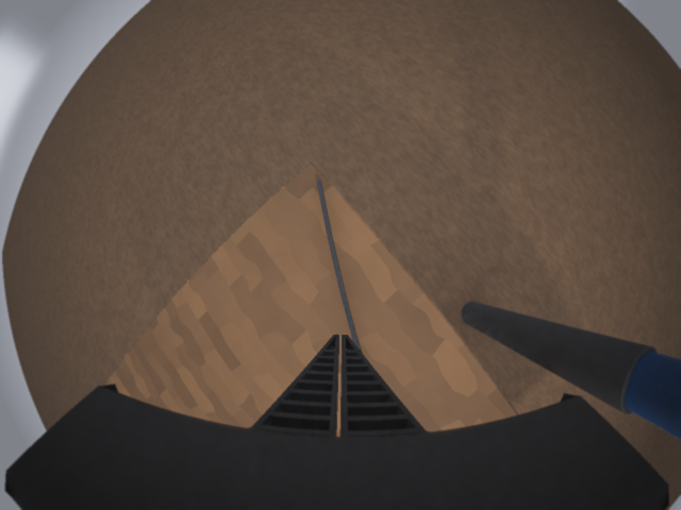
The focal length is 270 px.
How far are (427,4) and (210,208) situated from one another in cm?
167.7

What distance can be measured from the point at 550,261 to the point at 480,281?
34.1cm

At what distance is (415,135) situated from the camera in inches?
38.67

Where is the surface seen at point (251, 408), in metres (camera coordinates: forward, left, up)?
(0.239, 0.093, -0.161)

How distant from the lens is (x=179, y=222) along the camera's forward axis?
1126mm

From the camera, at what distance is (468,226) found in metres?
0.924

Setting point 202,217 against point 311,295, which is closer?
point 311,295

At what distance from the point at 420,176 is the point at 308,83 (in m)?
0.696

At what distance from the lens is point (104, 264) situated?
1.218 m

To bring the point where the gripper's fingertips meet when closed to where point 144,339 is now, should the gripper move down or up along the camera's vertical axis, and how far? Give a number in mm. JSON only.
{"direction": "down", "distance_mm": 66}

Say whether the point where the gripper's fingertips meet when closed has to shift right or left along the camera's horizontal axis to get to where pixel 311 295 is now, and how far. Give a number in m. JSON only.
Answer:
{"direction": "left", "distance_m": 0.026}

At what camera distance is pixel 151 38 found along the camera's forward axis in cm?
141.8

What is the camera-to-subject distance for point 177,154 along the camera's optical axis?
3.840 ft

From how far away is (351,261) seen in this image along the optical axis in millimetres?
235

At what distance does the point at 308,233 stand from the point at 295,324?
3.34 inches

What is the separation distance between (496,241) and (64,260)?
2.846 metres

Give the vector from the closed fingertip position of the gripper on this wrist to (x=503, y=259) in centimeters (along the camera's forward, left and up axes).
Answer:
(76.3, -62.1, 2.4)

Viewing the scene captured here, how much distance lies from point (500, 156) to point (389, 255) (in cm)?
101.0

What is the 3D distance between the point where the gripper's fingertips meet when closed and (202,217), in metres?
1.179

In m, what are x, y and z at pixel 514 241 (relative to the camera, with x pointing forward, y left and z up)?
(0.889, -0.673, 0.051)

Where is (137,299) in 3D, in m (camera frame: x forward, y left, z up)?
(1.144, 1.089, -0.237)

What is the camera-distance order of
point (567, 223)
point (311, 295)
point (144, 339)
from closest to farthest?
point (311, 295) < point (144, 339) < point (567, 223)

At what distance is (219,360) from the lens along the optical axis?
248mm

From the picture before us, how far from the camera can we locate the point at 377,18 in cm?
106.5

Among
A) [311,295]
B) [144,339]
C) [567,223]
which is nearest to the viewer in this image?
[311,295]
